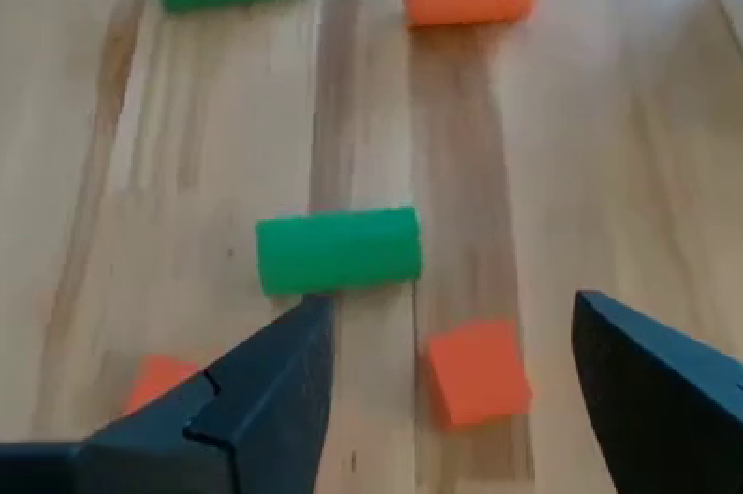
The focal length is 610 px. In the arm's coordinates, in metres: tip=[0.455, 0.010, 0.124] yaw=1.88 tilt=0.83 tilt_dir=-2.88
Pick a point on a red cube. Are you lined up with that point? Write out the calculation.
Red cube: at (476, 375)
Where the gripper would land if lowered straight down: (411, 424)
Error right in the image ≈ 0.021 m
Error up in the image ≈ 0.012 m
Image right, in the arm's axes = (cos(yaw), sin(yaw)) = (cos(1.88), sin(1.88)) = (-0.304, 0.953)
Image up, in the arm's axes = (-sin(yaw), cos(yaw)) = (-0.953, -0.304)
Move = error right × image right + error up × image up = 0.021 × (-0.304, 0.953) + 0.012 × (-0.953, -0.304) = (-0.018, 0.016) m
Target = tip + move = (0.455, 0.010) + (-0.018, 0.016) = (0.437, 0.026) m
Distance to move = √((-0.018)² + 0.016²) = 0.024 m
Lined up (within 0.02 m)? 0.024 ≥ 0.02, so no
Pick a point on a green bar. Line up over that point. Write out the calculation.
Green bar: at (337, 251)
Where the gripper would land if lowered straight down: (411, 424)
Error right in the image ≈ -0.030 m
Error up in the image ≈ 0.059 m
Image right, in the arm's axes = (cos(yaw), sin(yaw)) = (cos(1.88), sin(1.88)) = (-0.304, 0.953)
Image up, in the arm's axes = (-sin(yaw), cos(yaw)) = (-0.953, -0.304)
Move = error right × image right + error up × image up = -0.030 × (-0.304, 0.953) + 0.059 × (-0.953, -0.304) = (-0.047, -0.047) m
Target = tip + move = (0.455, 0.010) + (-0.047, -0.047) = (0.408, -0.037) m
Distance to move = √((-0.047)² + (-0.047)²) = 0.066 m
Already lined up (within 0.02 m)? 0.066 ≥ 0.02, so no
